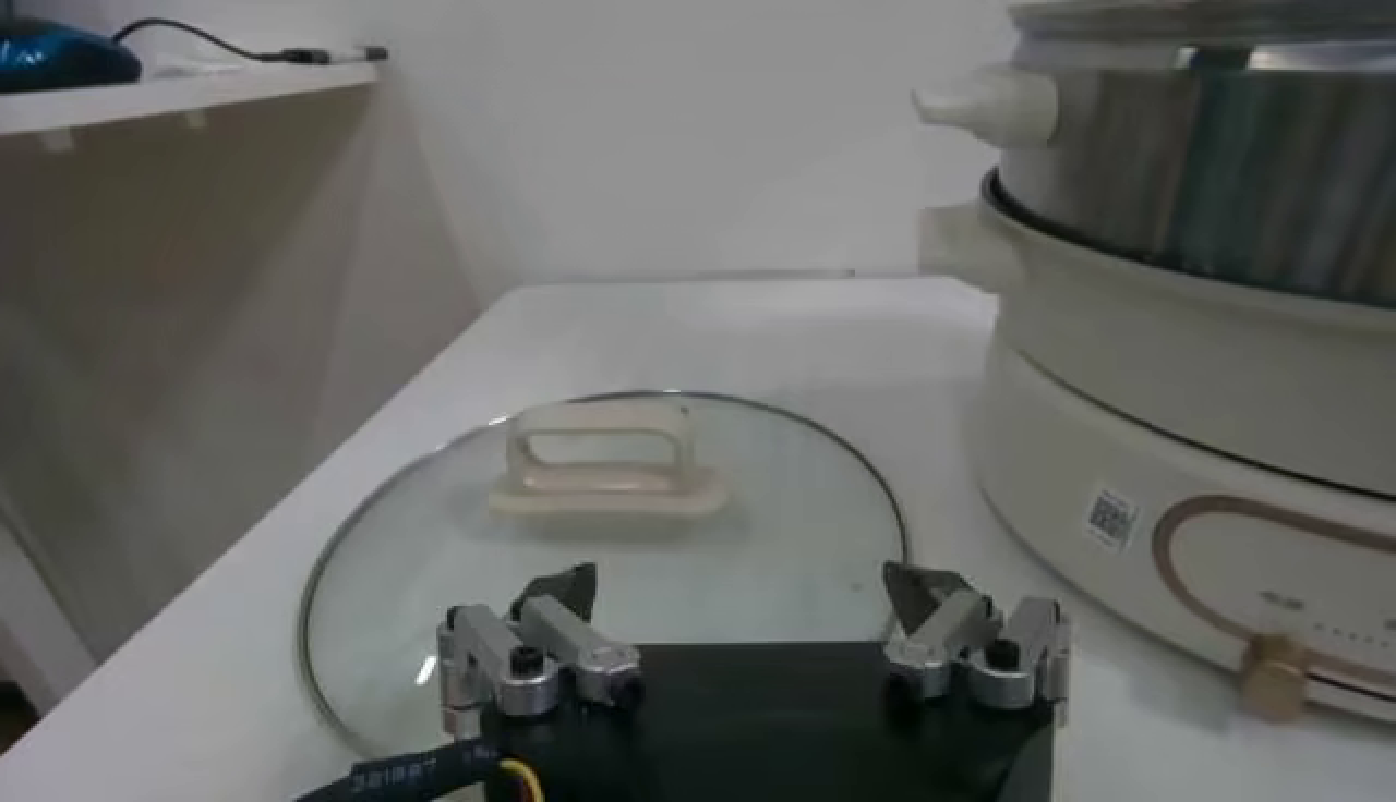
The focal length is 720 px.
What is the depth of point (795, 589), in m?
0.31
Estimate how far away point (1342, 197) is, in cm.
17.8
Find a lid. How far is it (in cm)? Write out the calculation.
Location: (738, 532)
Opposite edges: (300, 622), (882, 480)
Apparent size = sqrt((882 - 300)^2 + (622 - 480)^2) = 599 px
Actual size: about 28.6 cm
Depth = focal length * actual size / apparent size = 720 * 28.6 / 599 = 34.4 cm
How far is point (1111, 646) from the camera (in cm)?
27.4
